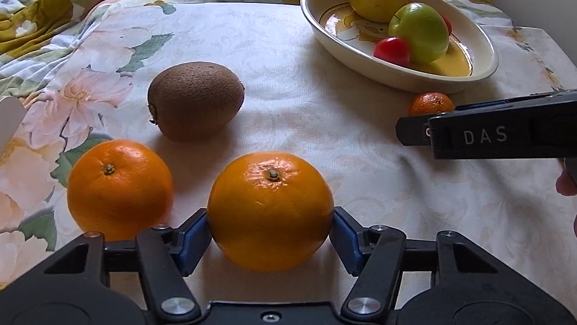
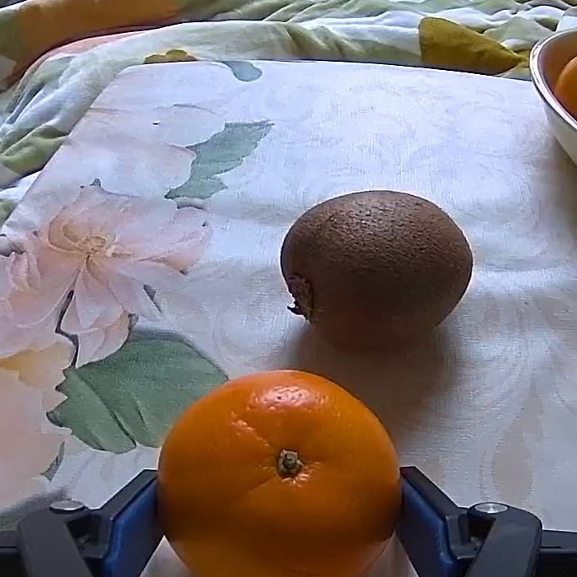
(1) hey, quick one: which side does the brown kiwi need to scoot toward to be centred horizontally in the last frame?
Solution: left
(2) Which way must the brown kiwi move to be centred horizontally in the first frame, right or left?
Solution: right
